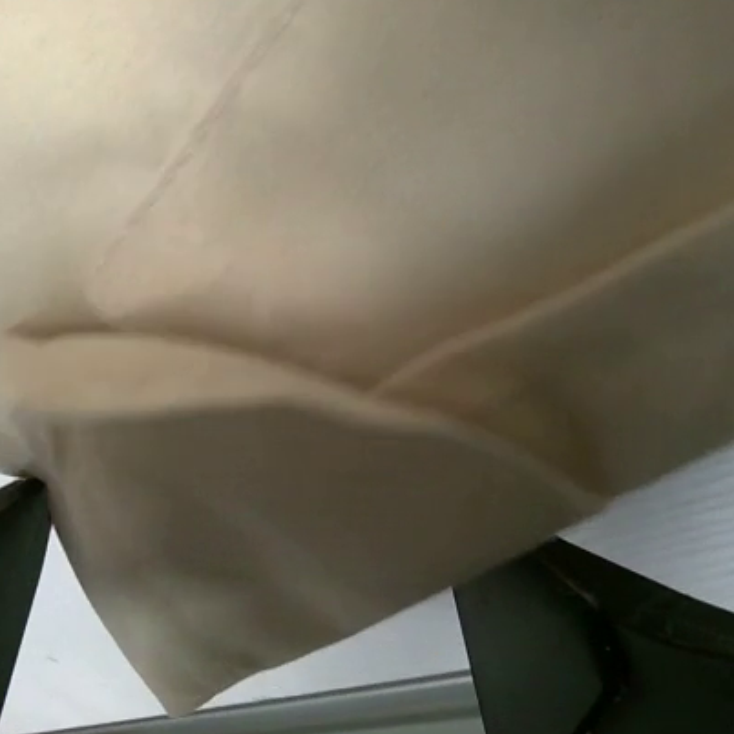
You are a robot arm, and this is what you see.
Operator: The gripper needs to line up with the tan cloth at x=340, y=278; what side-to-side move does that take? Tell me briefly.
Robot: It's 1.7 centimeters right.
